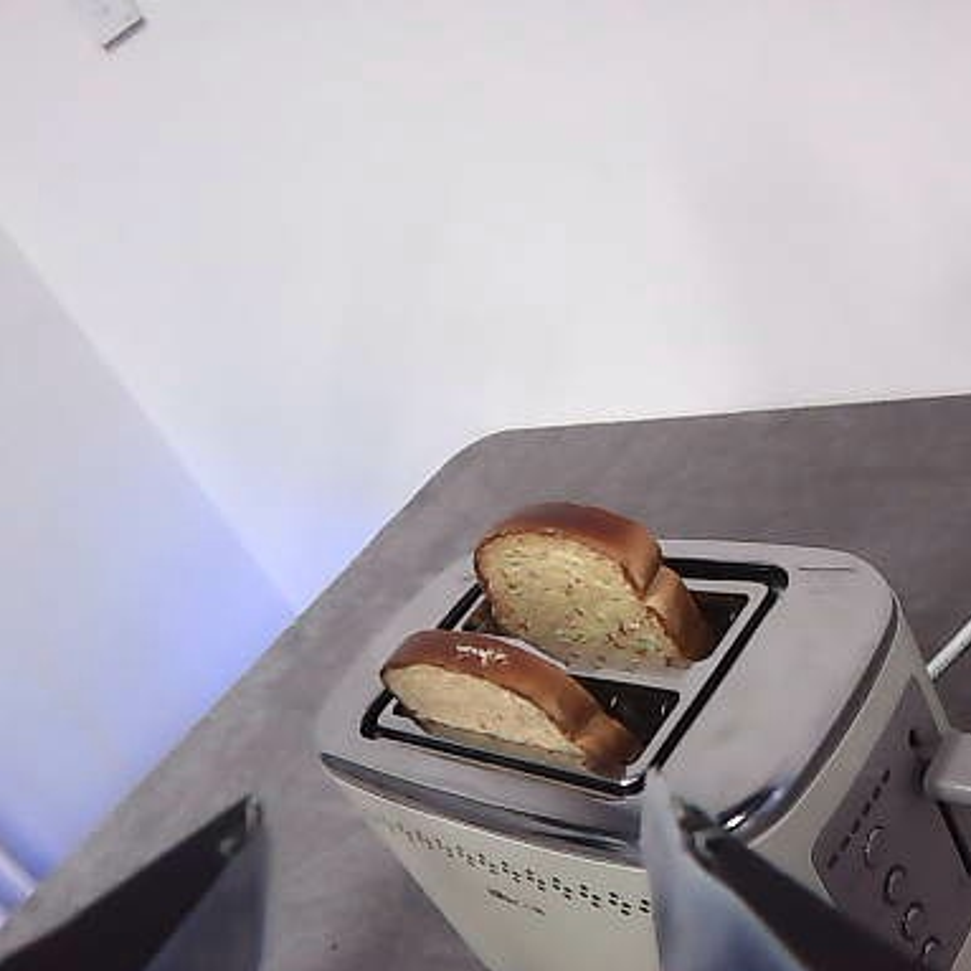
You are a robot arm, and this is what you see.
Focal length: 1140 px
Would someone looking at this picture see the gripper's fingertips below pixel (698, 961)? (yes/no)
No
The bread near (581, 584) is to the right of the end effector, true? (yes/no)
Yes
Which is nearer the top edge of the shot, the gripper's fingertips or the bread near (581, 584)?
The bread near (581, 584)
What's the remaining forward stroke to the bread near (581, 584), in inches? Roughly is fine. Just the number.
13
